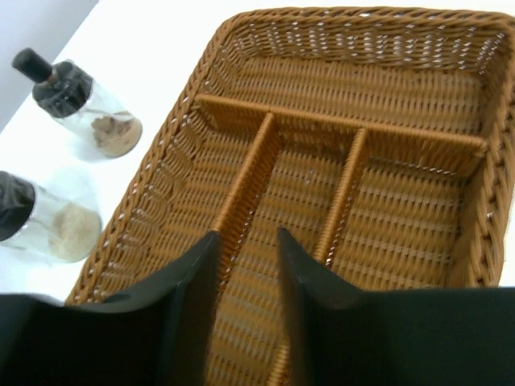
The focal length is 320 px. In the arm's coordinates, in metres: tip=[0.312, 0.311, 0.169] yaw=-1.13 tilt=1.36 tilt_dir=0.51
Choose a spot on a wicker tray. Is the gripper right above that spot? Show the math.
Wicker tray: pixel (352, 128)
Where the gripper would land: (302, 290)
Gap right in the image ≈ 0.060 m
Gap up in the image ≈ 0.117 m
Image right, in the arm's axes = (cos(yaw), sin(yaw)) = (cos(-1.13), sin(-1.13)) = (0.427, -0.904)
Image up, in the arm's axes = (-sin(yaw), cos(yaw)) = (0.904, 0.427)
Move = gap right * image right + gap up * image up = 0.060 * (0.427, -0.904) + 0.117 * (0.904, 0.427) = (0.131, -0.004) m
Goal = tip + move = (0.312, 0.311) + (0.131, -0.004) = (0.443, 0.307) m
Length of the move = sqrt(0.131^2 + (-0.004)^2) = 0.131 m
Lined up (within 0.02 m)? 0.131 >= 0.02, so no
